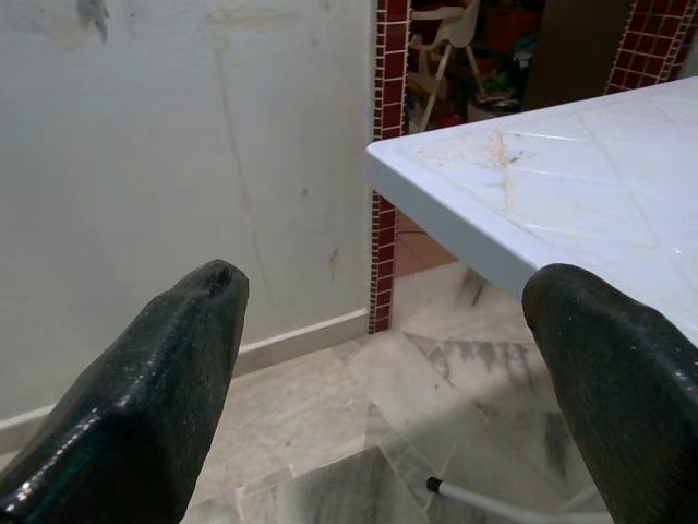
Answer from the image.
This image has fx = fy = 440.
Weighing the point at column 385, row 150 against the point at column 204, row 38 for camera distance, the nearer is the point at column 385, row 150.
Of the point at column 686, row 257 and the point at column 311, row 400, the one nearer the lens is the point at column 686, row 257.
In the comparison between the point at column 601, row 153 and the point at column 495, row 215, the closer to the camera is the point at column 495, row 215.
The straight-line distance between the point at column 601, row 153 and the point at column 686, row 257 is 21 cm.
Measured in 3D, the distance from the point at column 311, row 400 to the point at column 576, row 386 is 109 cm.
